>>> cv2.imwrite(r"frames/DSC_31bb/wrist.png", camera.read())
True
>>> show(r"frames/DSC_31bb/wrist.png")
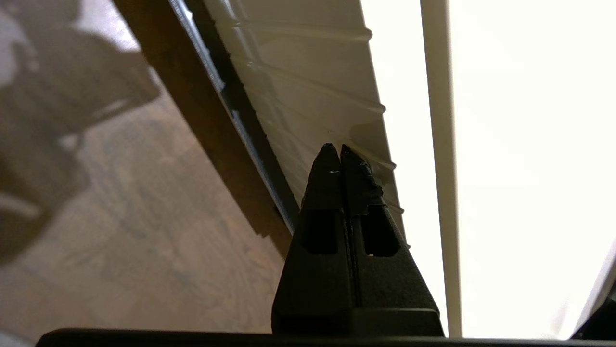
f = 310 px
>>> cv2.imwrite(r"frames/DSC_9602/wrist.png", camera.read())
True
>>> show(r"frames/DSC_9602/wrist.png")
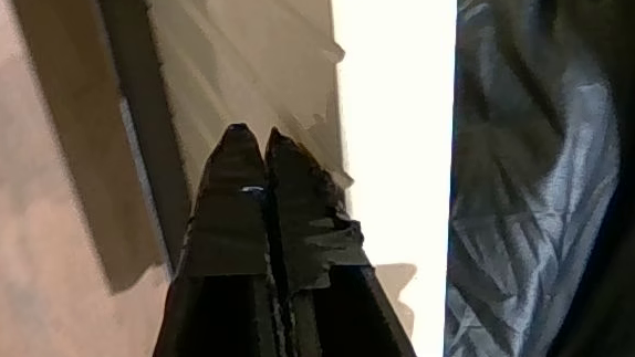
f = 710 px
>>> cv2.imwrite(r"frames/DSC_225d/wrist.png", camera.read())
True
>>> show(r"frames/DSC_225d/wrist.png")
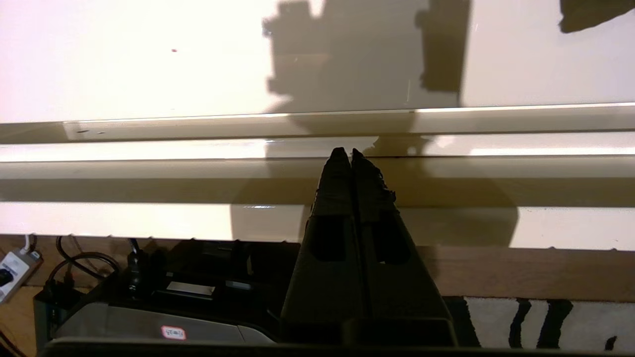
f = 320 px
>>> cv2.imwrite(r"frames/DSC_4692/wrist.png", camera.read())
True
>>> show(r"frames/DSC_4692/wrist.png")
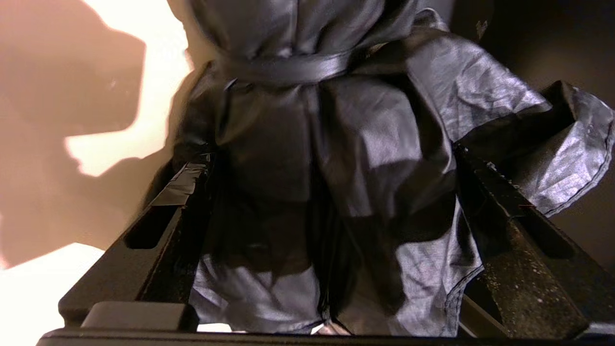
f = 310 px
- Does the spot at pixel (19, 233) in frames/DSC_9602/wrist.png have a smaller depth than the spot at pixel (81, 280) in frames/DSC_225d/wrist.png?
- yes
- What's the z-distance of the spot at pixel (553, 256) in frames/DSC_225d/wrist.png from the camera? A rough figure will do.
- around 0.58 m
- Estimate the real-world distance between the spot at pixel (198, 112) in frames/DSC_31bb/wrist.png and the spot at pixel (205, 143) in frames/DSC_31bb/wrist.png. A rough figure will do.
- around 0.05 m
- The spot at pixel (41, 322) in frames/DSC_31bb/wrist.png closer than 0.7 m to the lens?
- yes
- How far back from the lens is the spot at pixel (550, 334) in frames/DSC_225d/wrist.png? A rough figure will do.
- around 0.63 m
